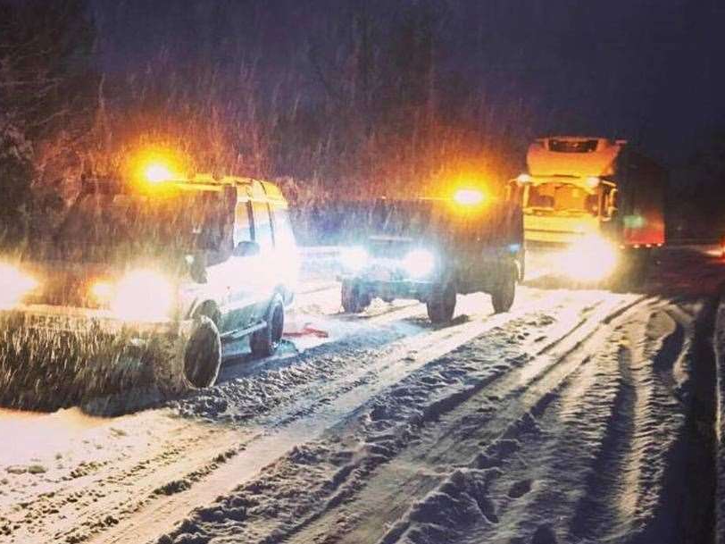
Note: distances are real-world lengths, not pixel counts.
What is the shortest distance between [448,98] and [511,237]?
108 feet

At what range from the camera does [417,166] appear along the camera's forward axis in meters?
46.9

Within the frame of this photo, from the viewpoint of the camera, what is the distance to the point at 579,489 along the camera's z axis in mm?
5837

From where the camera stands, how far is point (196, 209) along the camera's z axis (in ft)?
31.3

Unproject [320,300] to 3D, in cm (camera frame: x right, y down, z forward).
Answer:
(-88, 59, 1755)

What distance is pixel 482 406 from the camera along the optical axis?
8174 mm

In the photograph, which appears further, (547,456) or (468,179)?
(468,179)

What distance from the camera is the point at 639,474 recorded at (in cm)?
619

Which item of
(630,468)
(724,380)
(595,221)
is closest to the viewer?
(630,468)

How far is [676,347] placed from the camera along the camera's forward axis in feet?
39.8

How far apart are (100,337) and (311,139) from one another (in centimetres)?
4110

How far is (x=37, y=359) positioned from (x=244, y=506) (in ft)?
13.4

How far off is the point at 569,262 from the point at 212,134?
2410 centimetres

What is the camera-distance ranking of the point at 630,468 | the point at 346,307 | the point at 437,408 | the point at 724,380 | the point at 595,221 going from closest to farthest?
1. the point at 630,468
2. the point at 437,408
3. the point at 724,380
4. the point at 346,307
5. the point at 595,221

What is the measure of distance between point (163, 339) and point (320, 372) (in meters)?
2.25

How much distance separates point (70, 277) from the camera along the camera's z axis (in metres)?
8.18

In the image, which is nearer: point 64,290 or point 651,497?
point 651,497

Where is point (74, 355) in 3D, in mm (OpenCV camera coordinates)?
(-2808, 810, 8271)

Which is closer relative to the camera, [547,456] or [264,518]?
[264,518]

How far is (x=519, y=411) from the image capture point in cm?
802

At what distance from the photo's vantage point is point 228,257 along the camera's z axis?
9.32m

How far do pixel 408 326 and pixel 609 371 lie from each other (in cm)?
439

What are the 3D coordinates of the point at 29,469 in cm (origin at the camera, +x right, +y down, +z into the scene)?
(-231, 137, 588)
